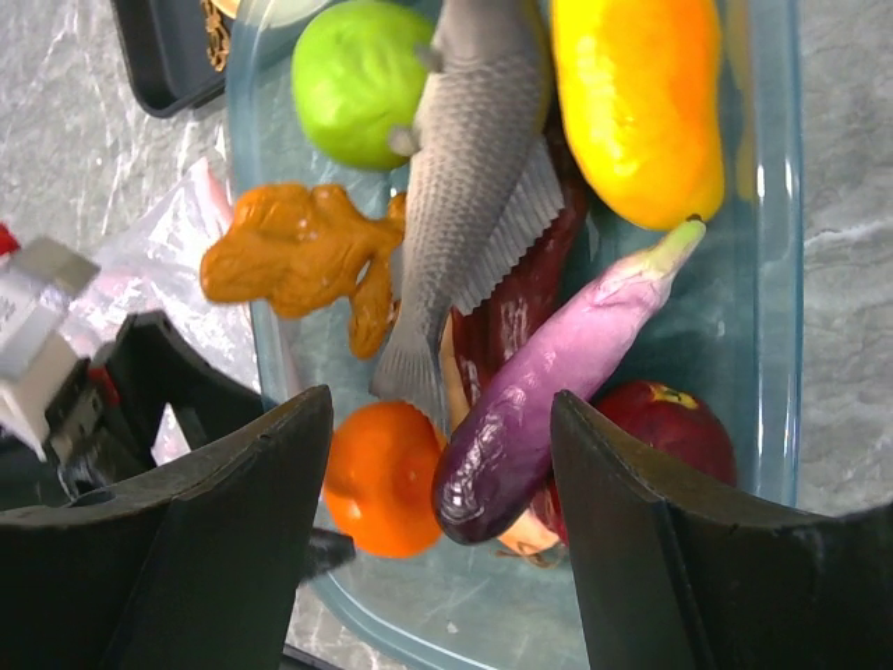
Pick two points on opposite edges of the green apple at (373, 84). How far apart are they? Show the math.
Physical size ≈ 6.3 cm
Edge pixels: (292, 65), (420, 96)
Size in the image = √((420 - 292)² + (96 - 65)²) = 132 px
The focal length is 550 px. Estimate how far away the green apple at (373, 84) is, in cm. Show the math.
Depth = focal length × physical size / size in the image = 550 × 6.3 / 132 = 26.2 cm
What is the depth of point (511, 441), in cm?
22.8
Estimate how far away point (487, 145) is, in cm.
22.6
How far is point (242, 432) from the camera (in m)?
0.109
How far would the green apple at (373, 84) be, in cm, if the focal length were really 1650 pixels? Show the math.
Depth = focal length × physical size / size in the image = 1650 × 6.3 / 132 = 78.8 cm
